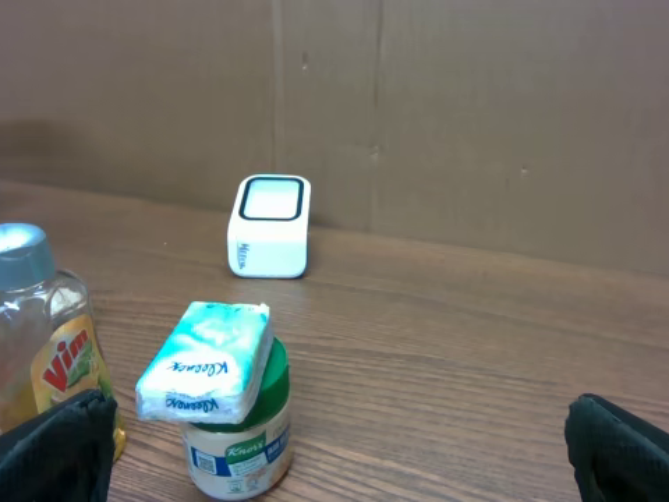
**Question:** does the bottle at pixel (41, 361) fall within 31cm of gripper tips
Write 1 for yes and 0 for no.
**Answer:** 1

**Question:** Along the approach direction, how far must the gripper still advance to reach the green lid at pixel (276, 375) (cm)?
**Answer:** 12.7cm

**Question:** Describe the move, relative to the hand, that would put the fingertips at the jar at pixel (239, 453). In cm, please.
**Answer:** left by 6.3cm / down by 13.7cm / forward by 10.8cm

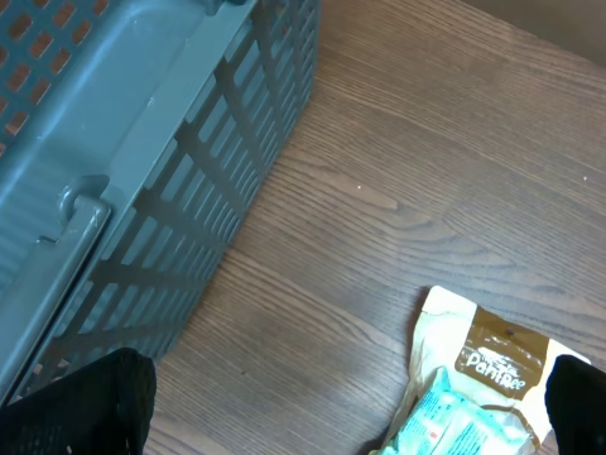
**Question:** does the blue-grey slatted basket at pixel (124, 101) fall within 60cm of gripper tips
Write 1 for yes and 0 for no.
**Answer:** 1

